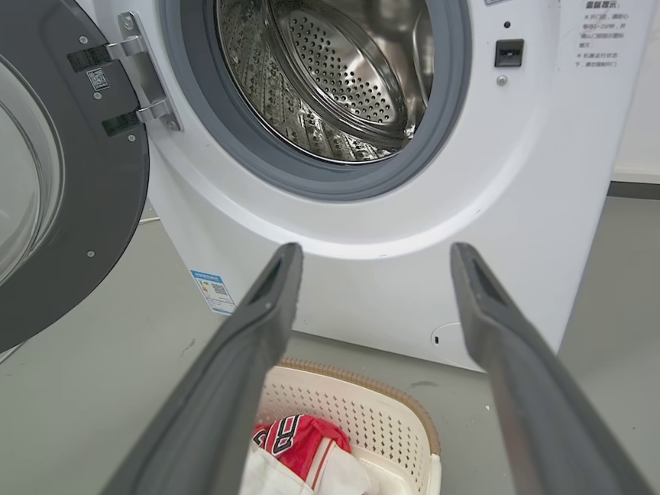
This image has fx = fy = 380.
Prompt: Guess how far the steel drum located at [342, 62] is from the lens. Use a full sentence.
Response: The steel drum located at [342, 62] lies at roughly 29.2 inches from the camera.

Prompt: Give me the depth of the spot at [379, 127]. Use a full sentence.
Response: In camera coordinates, the spot at [379, 127] has a depth of 31.1 inches.

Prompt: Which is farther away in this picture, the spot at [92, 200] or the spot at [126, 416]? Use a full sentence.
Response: Checking the spot at [92, 200] against the spot at [126, 416], the farther from the camera turns out to be the spot at [126, 416].

